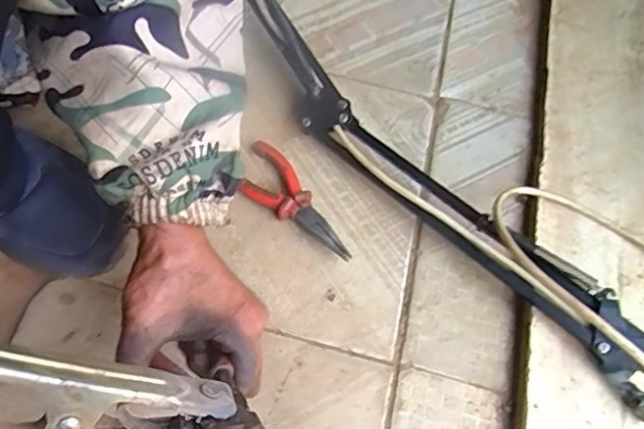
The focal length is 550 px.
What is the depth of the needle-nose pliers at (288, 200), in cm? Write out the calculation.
Edge pixels: (241, 183), (351, 257)
Real size across the view ~ 12.0 cm
Apparent size = sqrt((351 - 241)**2 + (257 - 183)**2) = 133 px
Distance from the camera = focal length * real size / apparent size = 550 * 12.0 / 133 = 49.6 cm
